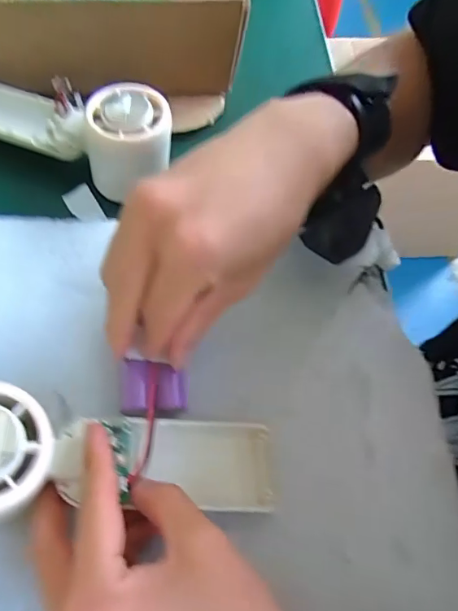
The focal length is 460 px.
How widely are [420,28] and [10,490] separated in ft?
1.18

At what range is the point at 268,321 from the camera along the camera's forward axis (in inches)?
11.12

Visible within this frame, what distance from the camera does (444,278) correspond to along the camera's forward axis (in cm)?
138.6

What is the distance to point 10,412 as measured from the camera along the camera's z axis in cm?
18.2

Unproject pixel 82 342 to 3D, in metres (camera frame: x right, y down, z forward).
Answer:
(-0.091, 0.024, 0.268)

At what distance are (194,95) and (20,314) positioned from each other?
23.7 cm

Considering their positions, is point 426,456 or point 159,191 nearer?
point 159,191

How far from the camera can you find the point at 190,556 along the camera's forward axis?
0.545 ft

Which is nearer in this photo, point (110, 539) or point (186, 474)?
point (110, 539)

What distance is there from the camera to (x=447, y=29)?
1.042 feet

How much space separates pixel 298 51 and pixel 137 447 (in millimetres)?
550

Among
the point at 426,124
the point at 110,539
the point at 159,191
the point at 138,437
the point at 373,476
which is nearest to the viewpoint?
the point at 110,539

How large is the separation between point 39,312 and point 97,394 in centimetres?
6.4

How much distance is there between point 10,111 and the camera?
32.7cm

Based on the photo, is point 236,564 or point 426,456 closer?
point 236,564

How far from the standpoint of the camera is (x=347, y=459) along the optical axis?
0.26 meters

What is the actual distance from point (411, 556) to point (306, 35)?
1.881 ft

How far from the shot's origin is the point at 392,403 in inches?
11.01

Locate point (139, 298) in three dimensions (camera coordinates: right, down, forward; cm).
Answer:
(-4.2, -0.2, 20.4)

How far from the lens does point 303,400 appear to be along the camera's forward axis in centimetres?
27.2

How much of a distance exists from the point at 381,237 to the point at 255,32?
14.40 inches

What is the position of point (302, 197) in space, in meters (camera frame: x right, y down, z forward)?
(0.029, -0.046, 0.220)

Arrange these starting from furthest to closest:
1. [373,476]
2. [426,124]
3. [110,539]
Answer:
1. [426,124]
2. [373,476]
3. [110,539]
